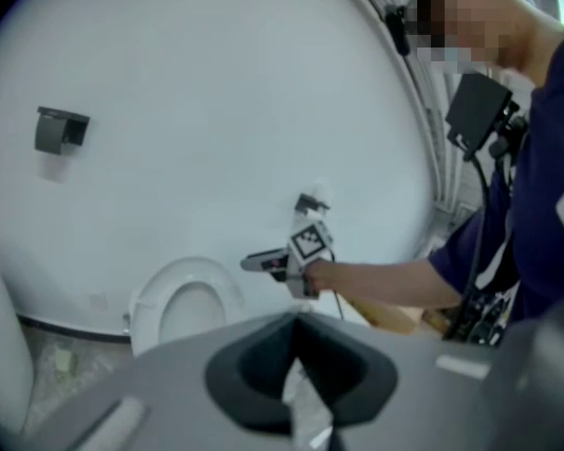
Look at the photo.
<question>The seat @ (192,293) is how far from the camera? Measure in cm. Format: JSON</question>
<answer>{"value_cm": 40.4}</answer>
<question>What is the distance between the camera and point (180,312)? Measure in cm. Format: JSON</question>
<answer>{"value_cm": 38.7}</answer>
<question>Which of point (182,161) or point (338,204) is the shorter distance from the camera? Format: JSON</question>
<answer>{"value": "point (182,161)"}</answer>
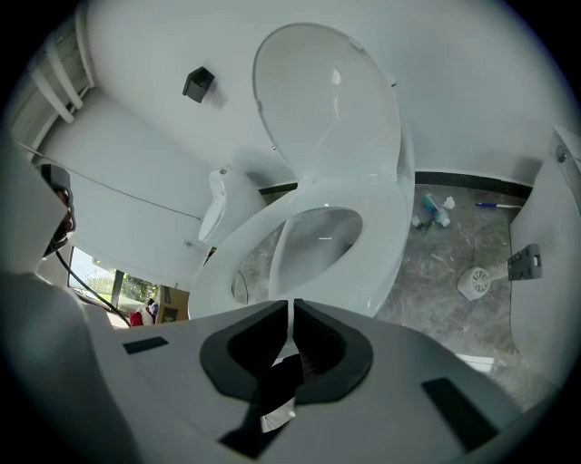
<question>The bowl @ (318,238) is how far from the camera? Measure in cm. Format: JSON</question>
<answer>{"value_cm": 45.6}</answer>
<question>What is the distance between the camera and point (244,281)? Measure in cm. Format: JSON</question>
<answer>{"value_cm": 107.3}</answer>
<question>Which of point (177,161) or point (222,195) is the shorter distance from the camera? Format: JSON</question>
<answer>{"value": "point (222,195)"}</answer>
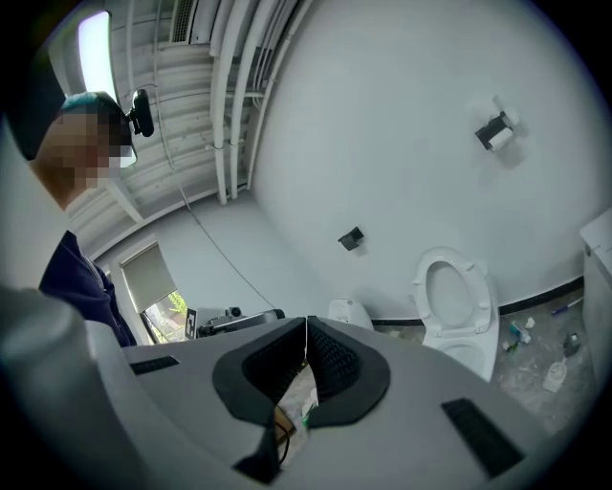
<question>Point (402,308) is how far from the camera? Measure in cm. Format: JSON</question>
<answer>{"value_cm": 110.9}</answer>
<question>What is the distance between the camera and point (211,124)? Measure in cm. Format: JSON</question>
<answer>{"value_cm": 113.7}</answer>
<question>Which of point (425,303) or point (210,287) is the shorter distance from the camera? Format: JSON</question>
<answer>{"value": "point (425,303)"}</answer>
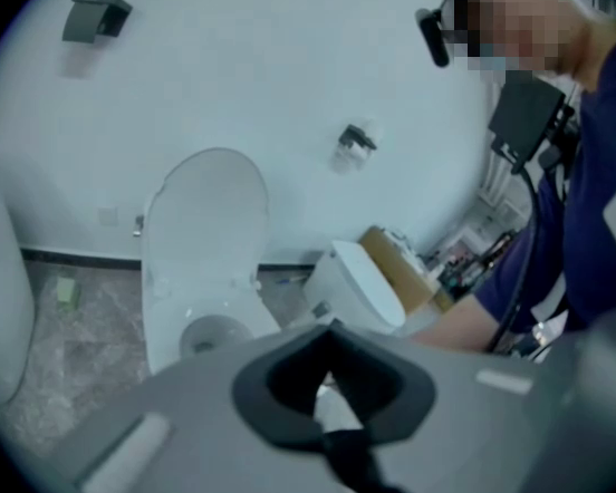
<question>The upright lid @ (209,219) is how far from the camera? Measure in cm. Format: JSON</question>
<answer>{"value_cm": 42.8}</answer>
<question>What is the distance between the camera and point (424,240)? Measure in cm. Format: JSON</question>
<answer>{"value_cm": 287.3}</answer>
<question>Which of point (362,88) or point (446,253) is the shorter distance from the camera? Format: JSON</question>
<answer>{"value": "point (362,88)"}</answer>
